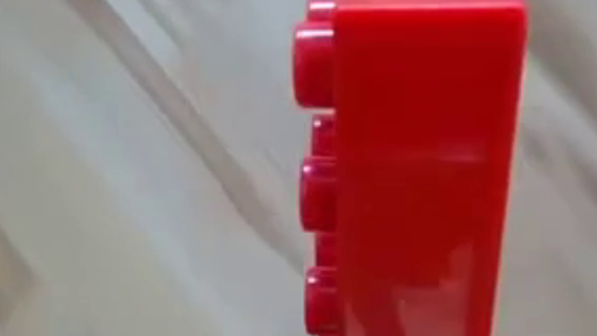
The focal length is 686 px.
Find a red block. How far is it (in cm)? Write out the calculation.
Pixel: (410, 218)
Endpoints: (300, 217), (504, 217)
Span in the image = 504 − 300 = 204 px
Physical span ≈ 2.4 cm
Distance from the camera = focal length × physical span ÷ span in the image = 686 × 2.4 ÷ 204 = 8.1 cm
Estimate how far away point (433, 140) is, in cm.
7.2
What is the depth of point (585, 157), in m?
0.19
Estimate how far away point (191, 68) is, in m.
0.23
